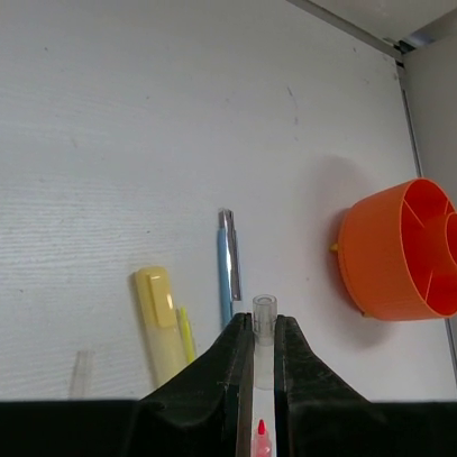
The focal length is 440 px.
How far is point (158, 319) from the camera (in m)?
0.312
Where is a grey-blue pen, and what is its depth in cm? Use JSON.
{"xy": [228, 257], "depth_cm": 37.7}
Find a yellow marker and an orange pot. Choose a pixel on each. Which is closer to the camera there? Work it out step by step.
Yellow marker: at (153, 280), depth: about 31.3 cm
Orange pot: at (405, 247), depth: about 45.2 cm
Depths: 31.3 < 45.2
Closer: yellow marker
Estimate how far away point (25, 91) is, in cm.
28.7
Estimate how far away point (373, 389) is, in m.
0.500
